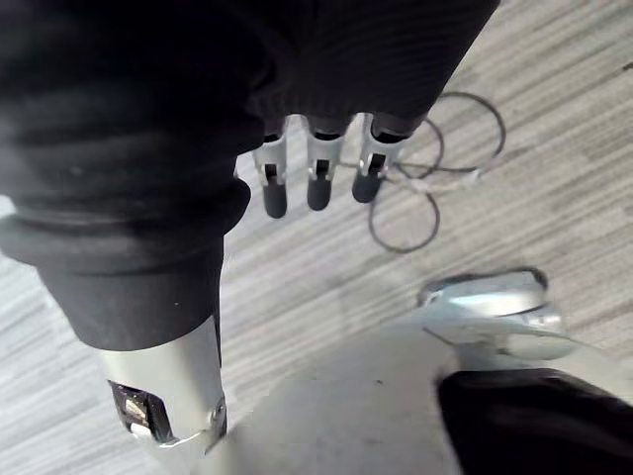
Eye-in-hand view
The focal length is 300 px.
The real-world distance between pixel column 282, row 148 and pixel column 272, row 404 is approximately 11.5 cm.
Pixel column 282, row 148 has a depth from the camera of 14.0 cm.
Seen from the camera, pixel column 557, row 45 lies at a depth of 54.4 cm.
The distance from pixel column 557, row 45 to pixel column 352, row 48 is 73.6 cm.
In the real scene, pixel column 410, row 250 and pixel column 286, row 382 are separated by 46.7 cm, point to point.
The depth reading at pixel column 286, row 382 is 14.5 cm.
